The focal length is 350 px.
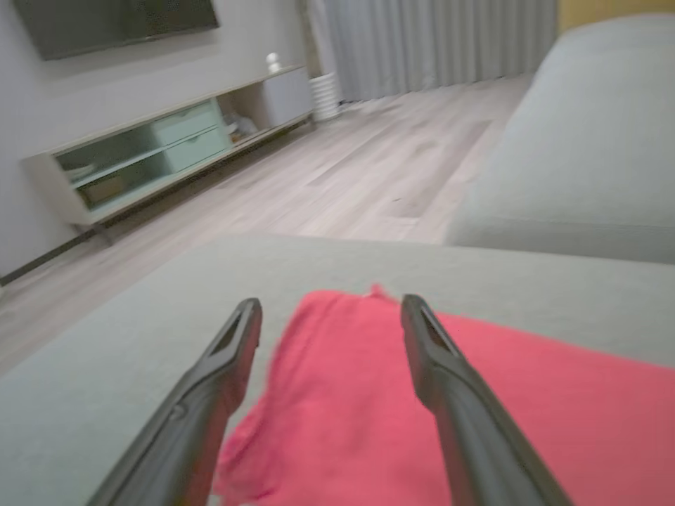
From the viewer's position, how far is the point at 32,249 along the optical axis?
170.3cm

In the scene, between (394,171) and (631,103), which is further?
(394,171)

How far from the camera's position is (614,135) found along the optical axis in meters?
0.497

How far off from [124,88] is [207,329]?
90.63 inches

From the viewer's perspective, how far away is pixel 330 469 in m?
0.127

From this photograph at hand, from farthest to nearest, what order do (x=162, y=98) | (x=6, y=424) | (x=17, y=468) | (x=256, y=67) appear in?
(x=256, y=67)
(x=162, y=98)
(x=6, y=424)
(x=17, y=468)

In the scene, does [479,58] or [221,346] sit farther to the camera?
[479,58]

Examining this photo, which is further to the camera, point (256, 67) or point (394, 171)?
point (256, 67)

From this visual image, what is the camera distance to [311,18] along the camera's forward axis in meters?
2.985

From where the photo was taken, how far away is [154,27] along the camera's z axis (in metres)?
2.078

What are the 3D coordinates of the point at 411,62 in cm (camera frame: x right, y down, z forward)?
(68.9, -177.6, 338.1)

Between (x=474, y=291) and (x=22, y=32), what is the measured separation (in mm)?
2375

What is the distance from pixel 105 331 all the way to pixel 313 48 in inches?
129.77

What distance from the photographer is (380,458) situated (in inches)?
5.12

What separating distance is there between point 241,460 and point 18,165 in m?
2.199

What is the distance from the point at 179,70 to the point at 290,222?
1601mm

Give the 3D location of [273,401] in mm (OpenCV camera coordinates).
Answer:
(-30, 69, 154)

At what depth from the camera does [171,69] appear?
7.410ft

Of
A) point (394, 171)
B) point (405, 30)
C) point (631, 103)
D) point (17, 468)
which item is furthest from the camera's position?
point (405, 30)

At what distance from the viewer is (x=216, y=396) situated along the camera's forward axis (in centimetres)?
7.3

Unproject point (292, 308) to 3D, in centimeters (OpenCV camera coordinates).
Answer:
(-4.0, 4.9, 30.2)

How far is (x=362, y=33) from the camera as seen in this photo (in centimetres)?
346.2

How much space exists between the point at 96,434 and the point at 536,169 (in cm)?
56.7
